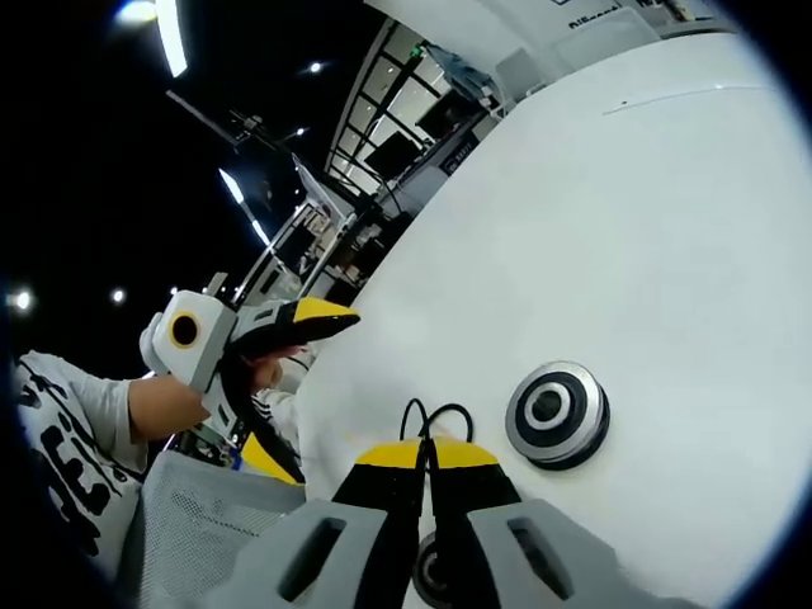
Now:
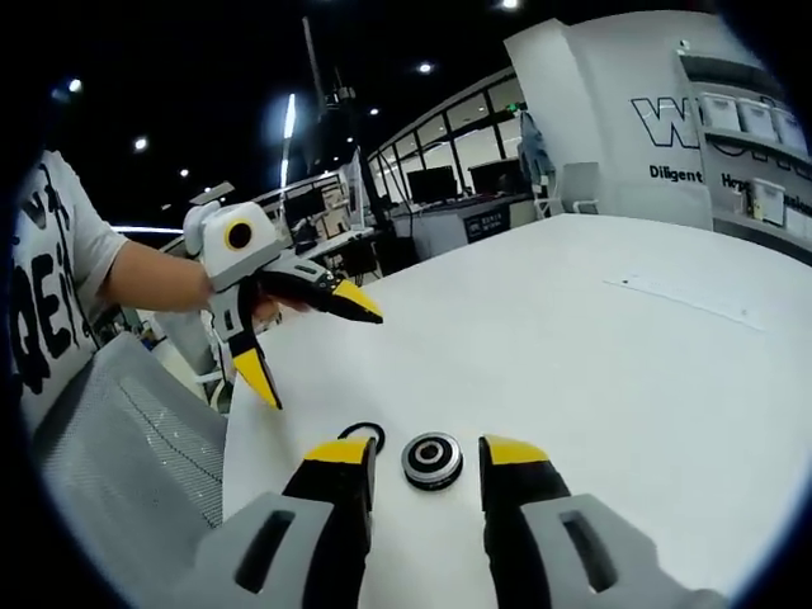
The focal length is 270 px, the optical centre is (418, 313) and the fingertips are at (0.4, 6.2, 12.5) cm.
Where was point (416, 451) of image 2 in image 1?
[523, 412]
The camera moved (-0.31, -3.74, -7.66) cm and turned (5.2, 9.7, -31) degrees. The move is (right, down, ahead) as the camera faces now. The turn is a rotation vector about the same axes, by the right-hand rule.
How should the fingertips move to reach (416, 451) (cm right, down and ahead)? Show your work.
Same point in image 1: (523, 412)
Lens distortion: too large to triangulate
Estimated depth ≈ 17.3 cm
Right of the camera ≈ -0.1 cm
Down from the camera ≈ 9.7 cm
Offset = (right, down, depth) − fingertips = (-0.1, 9.7, 17.3) − (0.4, 6.2, 12.5) = (-0.5, 3.5, 4.8) cm
Would closing now pinch that exact spot? no
